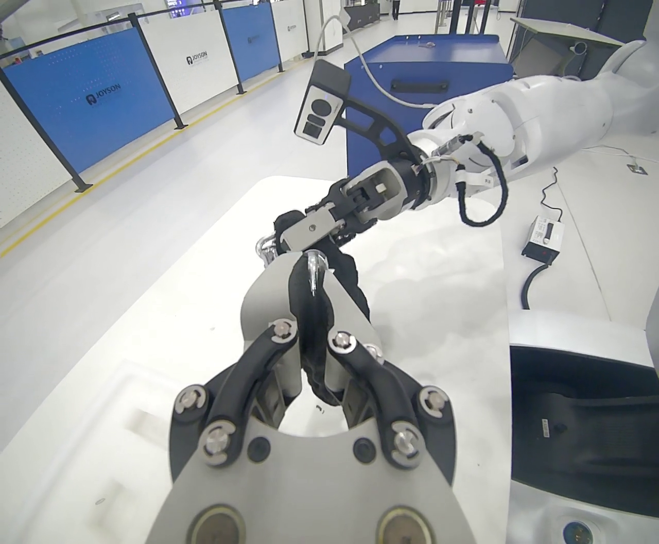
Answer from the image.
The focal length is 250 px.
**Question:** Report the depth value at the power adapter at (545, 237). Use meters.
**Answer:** 1.119

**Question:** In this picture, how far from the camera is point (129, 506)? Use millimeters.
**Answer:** 217

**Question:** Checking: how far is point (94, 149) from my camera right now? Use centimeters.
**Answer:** 228.2

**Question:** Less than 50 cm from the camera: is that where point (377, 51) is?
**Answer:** no

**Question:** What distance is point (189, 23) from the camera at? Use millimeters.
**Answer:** 2768

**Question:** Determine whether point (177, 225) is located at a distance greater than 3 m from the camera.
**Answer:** no

